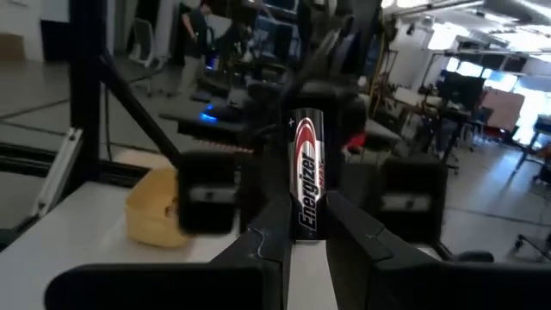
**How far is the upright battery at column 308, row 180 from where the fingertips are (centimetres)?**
1.2

